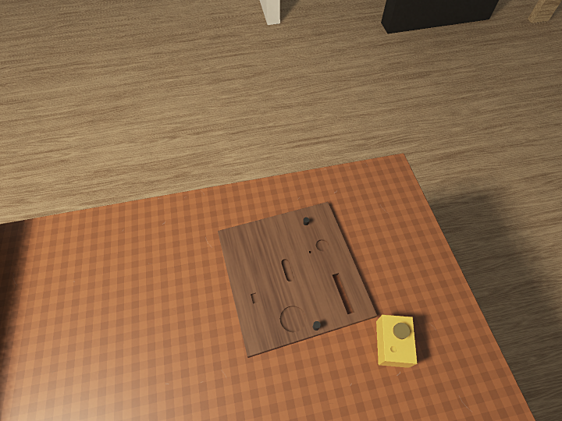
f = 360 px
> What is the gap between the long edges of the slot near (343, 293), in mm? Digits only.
12
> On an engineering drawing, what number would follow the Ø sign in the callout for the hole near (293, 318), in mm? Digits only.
41
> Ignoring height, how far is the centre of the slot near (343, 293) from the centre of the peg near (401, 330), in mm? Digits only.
99
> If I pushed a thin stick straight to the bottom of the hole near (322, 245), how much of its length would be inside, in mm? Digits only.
4
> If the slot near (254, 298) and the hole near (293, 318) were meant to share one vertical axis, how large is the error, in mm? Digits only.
70
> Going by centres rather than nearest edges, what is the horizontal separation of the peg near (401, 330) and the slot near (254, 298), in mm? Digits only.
223
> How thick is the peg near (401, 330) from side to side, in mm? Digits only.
22
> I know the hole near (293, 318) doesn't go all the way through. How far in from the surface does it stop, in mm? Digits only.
4
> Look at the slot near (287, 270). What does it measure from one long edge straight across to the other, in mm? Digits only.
13
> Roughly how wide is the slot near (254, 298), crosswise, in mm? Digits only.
9
